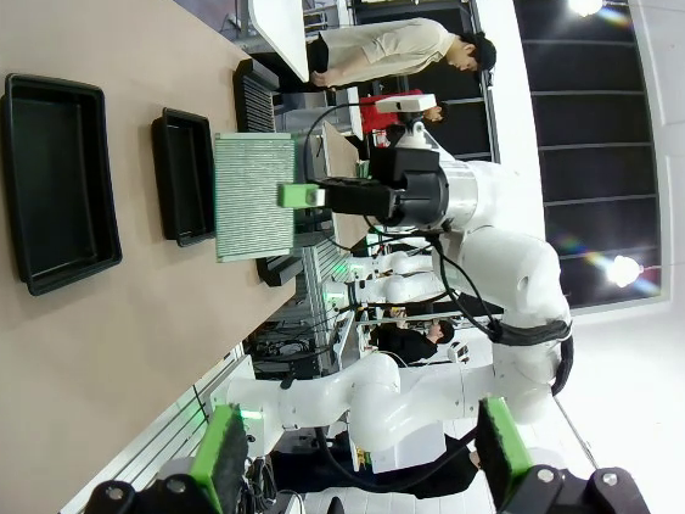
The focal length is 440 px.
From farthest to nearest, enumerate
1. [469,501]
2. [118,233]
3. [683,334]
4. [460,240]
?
[683,334] > [469,501] > [460,240] > [118,233]

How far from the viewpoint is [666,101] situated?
4024 millimetres

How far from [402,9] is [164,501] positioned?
520.7 cm

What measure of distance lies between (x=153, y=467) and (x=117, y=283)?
1.222 ft

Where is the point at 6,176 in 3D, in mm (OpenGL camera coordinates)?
(-295, 73, -300)

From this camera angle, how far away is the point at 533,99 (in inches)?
185.04

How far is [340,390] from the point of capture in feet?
3.072

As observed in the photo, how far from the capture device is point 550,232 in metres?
5.016

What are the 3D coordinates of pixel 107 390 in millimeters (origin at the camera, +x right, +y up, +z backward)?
(-254, -141, -411)

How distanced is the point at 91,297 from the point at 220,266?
329mm

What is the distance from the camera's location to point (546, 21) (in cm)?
442.9

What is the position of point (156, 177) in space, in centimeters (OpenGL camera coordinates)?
(-25.5, 11.0, -55.8)

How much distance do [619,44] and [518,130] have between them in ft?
6.300

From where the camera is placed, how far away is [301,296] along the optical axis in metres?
2.052

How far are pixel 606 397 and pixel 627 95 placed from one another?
367.6cm

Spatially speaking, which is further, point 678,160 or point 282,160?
point 678,160

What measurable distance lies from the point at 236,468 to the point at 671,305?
6172 mm

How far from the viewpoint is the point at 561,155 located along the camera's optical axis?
478.3cm

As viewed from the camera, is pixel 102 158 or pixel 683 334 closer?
pixel 102 158

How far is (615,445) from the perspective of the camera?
287.9 cm

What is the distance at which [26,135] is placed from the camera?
0.321 meters

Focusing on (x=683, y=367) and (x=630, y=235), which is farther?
(x=630, y=235)

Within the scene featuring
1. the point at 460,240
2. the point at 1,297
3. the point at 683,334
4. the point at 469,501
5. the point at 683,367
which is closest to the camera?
the point at 1,297
